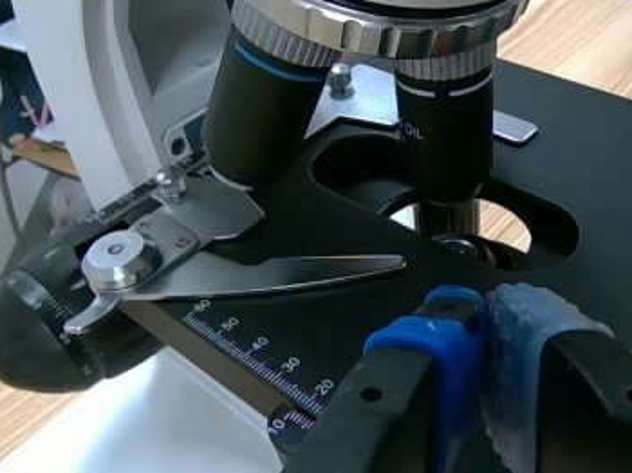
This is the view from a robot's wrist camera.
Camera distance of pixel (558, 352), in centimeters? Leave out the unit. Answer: 9.9
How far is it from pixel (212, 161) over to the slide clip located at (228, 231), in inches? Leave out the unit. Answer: 0.9
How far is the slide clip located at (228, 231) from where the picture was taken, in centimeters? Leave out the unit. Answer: 18.2
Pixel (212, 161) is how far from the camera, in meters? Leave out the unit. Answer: 0.167
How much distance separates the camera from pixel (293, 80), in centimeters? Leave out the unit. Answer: 14.9
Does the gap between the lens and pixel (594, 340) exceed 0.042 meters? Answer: yep
